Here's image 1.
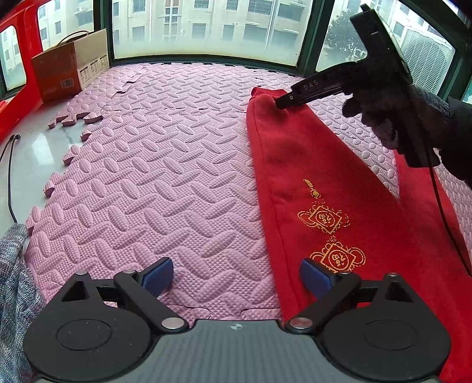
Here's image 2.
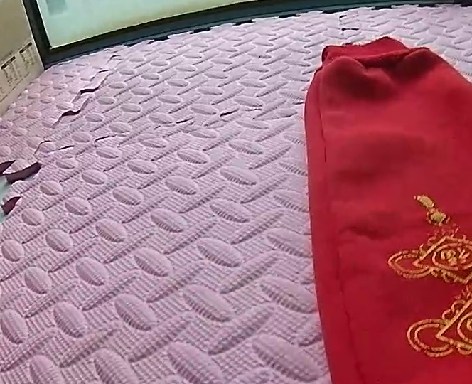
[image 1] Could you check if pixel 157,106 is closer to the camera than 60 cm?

Yes

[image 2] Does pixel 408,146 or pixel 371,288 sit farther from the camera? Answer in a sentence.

Of pixel 408,146 and pixel 371,288, the camera is farther from pixel 408,146.

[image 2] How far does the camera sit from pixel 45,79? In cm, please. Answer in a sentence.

From where the picture was taken, pixel 45,79 is about 66.6 cm away.

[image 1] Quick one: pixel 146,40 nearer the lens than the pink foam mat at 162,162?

No

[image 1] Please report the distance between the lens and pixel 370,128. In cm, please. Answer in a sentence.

Pixel 370,128 lies at roughly 37.1 cm from the camera.

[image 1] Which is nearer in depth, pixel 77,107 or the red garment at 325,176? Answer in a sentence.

Depth-wise, of pixel 77,107 and the red garment at 325,176, the nearer is the red garment at 325,176.

